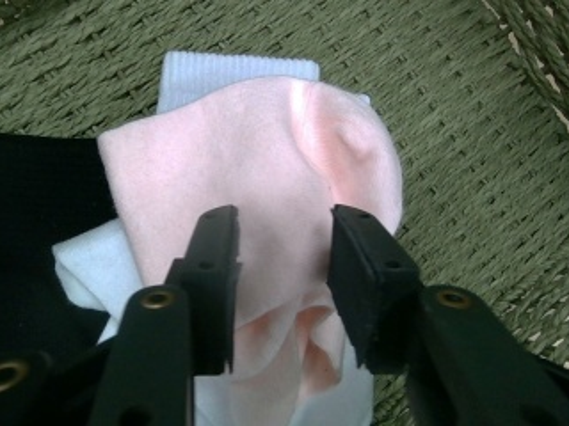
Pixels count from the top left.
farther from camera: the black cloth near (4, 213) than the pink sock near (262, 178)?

Yes.

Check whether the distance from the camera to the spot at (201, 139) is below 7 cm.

No.

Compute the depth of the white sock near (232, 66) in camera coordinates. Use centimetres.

16.8

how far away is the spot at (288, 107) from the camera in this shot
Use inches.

4.7

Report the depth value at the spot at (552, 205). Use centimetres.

22.3

